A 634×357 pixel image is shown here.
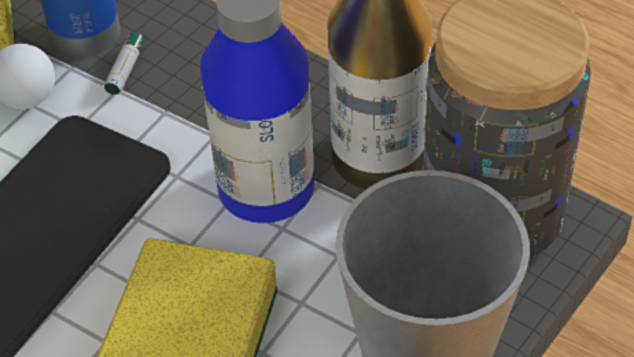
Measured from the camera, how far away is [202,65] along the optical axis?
2.059 feet

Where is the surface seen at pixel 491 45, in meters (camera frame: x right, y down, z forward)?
(0.080, -0.061, 0.580)

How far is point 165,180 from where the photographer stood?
707mm

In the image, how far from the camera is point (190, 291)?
2.051 ft

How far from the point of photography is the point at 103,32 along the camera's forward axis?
768mm

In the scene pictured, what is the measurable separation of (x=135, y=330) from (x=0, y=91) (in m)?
0.189

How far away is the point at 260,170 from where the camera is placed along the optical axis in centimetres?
65.3

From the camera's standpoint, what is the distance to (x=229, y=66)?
24.02 inches

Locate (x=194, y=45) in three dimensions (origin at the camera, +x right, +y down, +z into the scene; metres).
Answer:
(-0.075, -0.081, 0.779)

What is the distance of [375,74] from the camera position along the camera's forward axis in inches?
24.88

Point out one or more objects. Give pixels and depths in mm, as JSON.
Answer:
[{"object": "bottle", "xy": [378, 65], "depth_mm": 627}, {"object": "ball", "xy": [21, 76], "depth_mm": 719}, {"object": "jar", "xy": [509, 100], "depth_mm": 567}, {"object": "battery", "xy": [124, 63], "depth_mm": 754}]

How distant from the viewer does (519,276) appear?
53.9 centimetres
